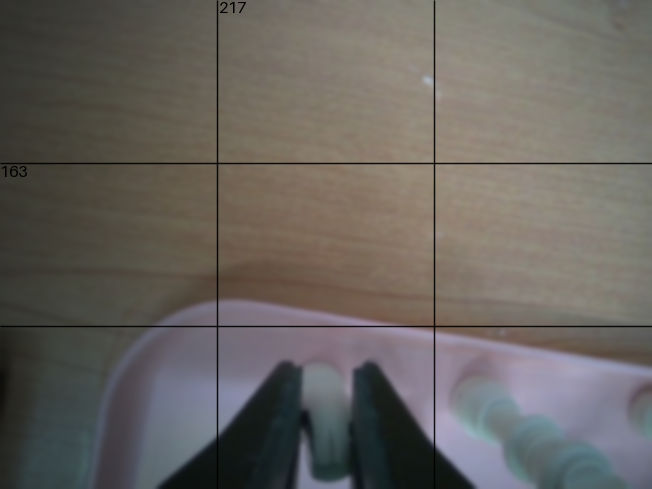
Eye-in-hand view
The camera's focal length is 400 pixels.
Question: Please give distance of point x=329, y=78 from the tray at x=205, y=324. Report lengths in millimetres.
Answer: The distance is about 81 mm.

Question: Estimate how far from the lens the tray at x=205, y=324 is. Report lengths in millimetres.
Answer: Its depth is about 113 mm.

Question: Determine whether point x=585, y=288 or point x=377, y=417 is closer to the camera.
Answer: Point x=377, y=417, I think.

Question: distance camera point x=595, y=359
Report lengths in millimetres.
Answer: It's about 125 mm away.

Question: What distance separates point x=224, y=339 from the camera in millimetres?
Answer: Estimated at 116 mm.

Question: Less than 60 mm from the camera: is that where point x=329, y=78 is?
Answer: no

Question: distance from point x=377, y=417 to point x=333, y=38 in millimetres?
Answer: About 107 mm apart.

